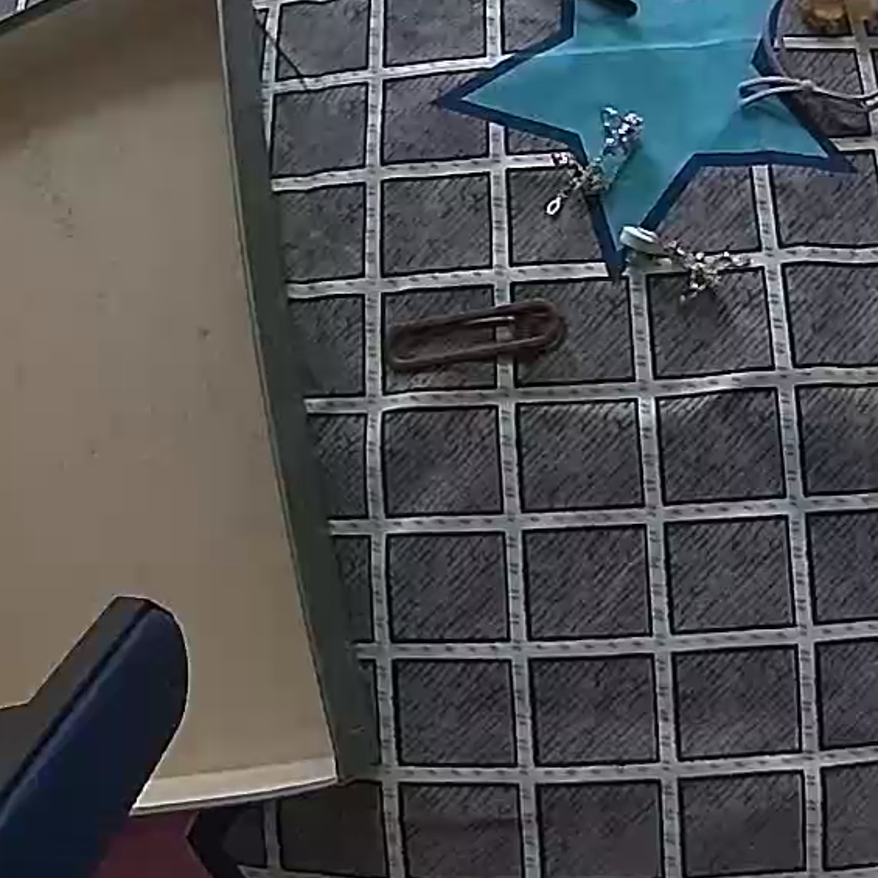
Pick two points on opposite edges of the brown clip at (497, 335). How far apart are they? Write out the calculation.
Physical size ≈ 6.0 cm
Edges: (384, 354), (567, 324)
Size in pixels = sqrt((567 - 384)^2 + (354 - 324)^2) = 185 px
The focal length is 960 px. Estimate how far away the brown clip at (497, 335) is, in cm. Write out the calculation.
Distance = focal length * physical size / size in pixels = 960 * 6.0 / 185 = 31.1 cm
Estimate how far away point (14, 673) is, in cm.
29.1
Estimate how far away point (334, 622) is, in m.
0.273
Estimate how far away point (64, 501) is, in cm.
30.3
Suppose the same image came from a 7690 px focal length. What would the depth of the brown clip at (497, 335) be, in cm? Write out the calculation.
Distance = focal length * physical size / size in pixels = 7690 * 6.0 / 185 = 249.4 cm
